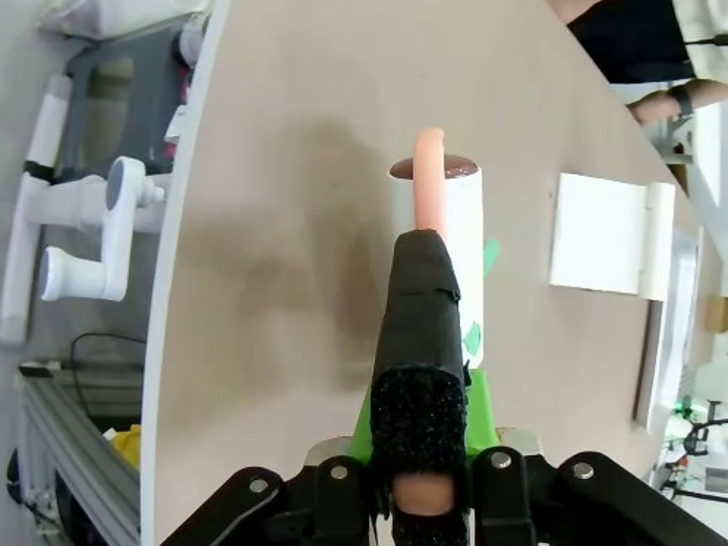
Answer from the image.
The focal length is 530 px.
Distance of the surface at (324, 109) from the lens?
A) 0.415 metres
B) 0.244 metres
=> B) 0.244 metres
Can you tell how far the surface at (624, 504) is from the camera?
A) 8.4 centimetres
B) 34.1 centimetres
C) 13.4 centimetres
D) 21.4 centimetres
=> A) 8.4 centimetres
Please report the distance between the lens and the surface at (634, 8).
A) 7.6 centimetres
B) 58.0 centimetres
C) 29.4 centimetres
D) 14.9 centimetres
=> B) 58.0 centimetres
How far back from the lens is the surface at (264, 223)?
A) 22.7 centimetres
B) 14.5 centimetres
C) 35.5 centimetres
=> A) 22.7 centimetres
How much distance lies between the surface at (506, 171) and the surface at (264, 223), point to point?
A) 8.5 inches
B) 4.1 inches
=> A) 8.5 inches
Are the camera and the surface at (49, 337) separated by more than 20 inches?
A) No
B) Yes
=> B) Yes
